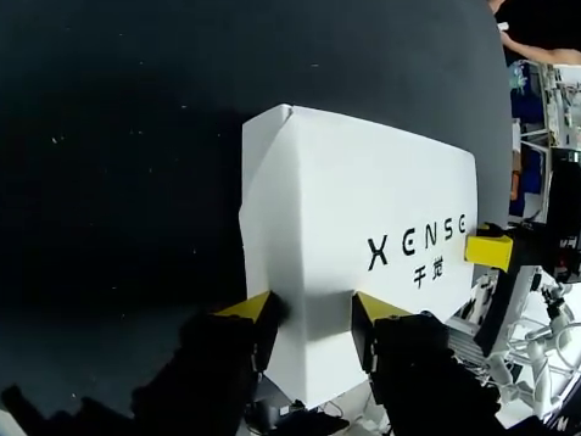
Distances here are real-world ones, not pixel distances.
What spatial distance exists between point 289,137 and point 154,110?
6.8cm

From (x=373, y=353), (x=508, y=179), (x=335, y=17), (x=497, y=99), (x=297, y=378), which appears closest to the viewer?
(x=373, y=353)

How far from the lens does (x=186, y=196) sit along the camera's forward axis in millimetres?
118

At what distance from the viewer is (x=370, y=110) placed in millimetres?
167

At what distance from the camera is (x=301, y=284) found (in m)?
0.098

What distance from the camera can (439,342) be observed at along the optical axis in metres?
0.063

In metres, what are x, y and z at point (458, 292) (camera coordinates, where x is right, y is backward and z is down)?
(0.140, -0.178, 0.067)

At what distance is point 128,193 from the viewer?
103 mm

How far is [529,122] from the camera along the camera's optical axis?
2.536 meters

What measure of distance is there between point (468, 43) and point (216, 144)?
40.1cm

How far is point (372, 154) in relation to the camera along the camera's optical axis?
11.1 centimetres

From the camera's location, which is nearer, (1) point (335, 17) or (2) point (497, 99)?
(1) point (335, 17)

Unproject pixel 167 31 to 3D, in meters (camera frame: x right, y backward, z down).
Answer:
(-0.065, -0.093, -0.091)

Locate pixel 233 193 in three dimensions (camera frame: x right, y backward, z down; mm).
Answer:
(-30, -130, -13)

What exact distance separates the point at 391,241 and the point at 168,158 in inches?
4.54

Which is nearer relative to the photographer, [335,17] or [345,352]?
[345,352]

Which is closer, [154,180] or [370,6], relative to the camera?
[154,180]

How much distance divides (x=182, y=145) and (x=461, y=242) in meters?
0.201

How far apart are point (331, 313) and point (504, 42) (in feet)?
4.097

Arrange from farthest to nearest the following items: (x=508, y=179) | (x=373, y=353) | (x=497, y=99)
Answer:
(x=508, y=179)
(x=497, y=99)
(x=373, y=353)

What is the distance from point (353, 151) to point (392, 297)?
8.0 cm

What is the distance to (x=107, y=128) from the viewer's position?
0.092m

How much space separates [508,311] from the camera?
34.88 inches
